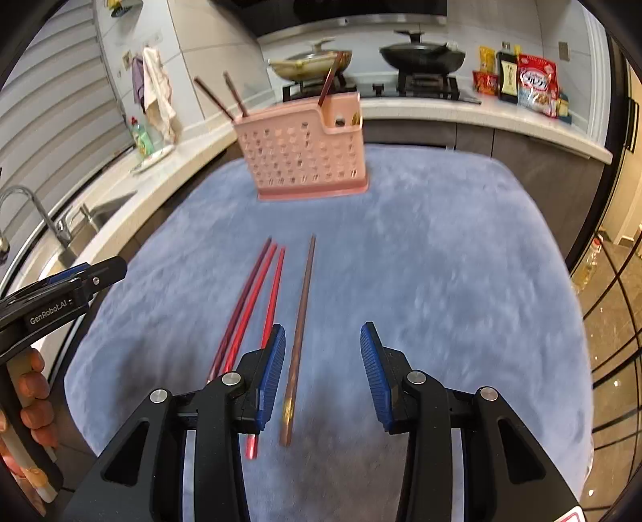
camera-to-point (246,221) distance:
37.0 centimetres
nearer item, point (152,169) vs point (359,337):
Point (359,337)
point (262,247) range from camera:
32.1 centimetres
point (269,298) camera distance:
26.2 centimetres
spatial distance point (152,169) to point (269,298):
71.6 centimetres
